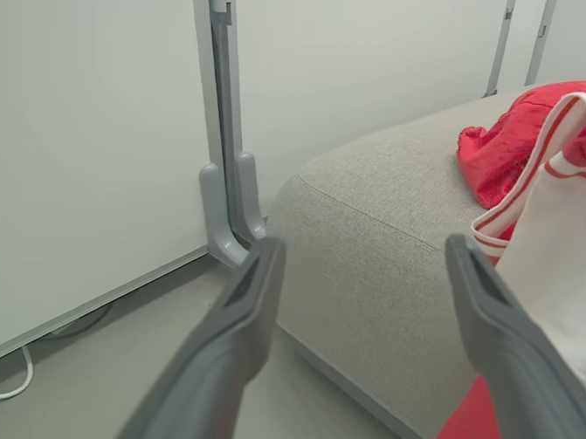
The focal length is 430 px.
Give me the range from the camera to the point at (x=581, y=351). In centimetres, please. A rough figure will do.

19 cm.

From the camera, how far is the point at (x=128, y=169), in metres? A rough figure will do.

0.71 m.

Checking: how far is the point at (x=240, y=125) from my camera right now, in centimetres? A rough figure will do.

82 cm.

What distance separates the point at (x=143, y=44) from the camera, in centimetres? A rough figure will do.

64 cm.

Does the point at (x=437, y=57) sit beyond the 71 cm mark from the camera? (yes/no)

Yes.

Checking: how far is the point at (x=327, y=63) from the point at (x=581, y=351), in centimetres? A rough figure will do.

80 cm.

